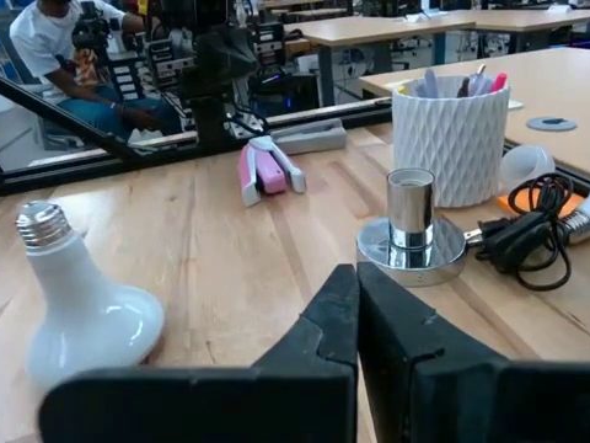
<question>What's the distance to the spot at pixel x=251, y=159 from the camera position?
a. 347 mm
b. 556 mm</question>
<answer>b</answer>
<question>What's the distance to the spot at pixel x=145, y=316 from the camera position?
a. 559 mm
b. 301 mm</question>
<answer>b</answer>
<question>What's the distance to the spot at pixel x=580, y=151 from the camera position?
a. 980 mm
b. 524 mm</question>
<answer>b</answer>
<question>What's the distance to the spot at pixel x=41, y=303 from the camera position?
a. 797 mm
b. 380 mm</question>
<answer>b</answer>
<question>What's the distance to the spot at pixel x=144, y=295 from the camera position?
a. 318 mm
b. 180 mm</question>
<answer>a</answer>
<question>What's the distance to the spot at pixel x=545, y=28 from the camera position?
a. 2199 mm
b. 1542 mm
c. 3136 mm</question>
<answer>a</answer>
